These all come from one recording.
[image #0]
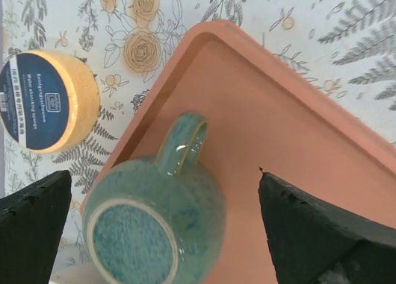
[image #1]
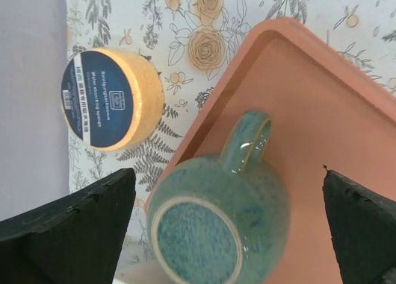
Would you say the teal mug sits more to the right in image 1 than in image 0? yes
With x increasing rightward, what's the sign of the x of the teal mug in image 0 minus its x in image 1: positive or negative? negative
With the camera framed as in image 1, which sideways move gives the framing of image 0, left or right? right
